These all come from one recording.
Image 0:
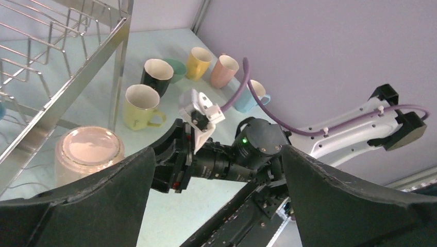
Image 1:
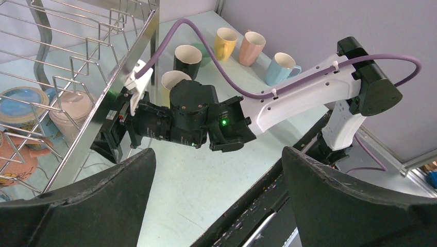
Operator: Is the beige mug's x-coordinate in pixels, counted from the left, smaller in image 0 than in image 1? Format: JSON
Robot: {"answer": "yes"}
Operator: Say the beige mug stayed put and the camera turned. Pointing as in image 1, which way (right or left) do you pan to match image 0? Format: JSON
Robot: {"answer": "right"}
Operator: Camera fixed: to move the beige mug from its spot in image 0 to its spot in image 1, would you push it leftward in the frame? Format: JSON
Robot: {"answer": "no"}
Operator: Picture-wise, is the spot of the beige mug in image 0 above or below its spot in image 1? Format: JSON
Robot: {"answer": "below"}
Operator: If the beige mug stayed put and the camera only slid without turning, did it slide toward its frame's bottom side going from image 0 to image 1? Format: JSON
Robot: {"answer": "yes"}
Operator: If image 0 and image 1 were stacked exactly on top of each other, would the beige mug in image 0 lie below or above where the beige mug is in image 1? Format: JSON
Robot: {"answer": "below"}
